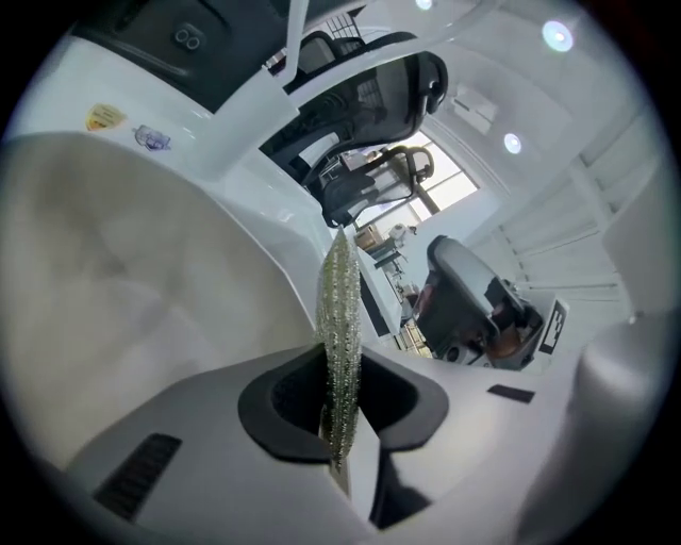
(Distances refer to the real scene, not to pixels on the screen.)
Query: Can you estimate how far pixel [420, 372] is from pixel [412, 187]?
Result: 128.2 centimetres
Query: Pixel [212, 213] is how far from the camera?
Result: 12.3 centimetres
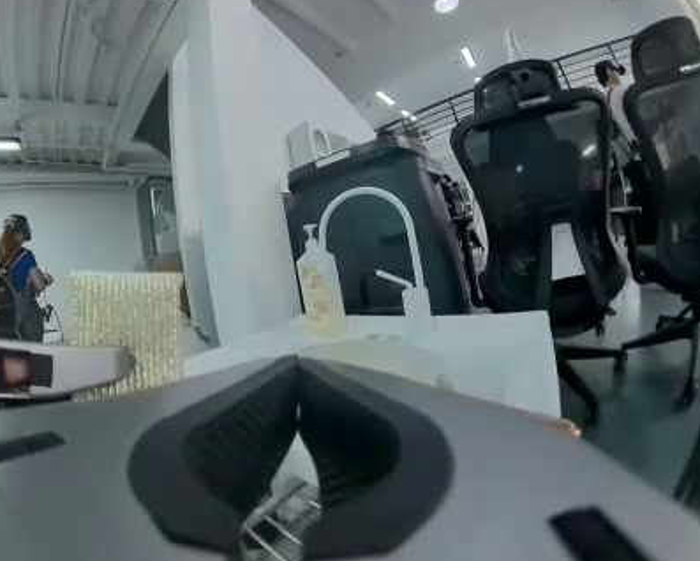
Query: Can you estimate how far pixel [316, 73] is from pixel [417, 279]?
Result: 309.4 centimetres
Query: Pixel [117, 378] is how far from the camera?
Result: 14.4 centimetres
